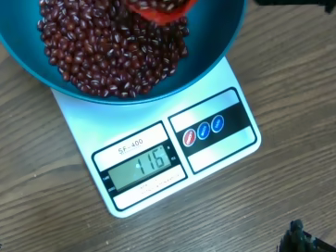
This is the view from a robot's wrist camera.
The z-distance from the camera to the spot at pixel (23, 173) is 256 mm.
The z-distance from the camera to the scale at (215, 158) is 272 mm.
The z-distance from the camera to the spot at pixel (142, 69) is 230 mm.
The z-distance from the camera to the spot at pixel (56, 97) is 250 mm.
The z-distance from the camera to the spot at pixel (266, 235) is 286 mm.
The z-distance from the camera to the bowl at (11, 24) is 193 mm.
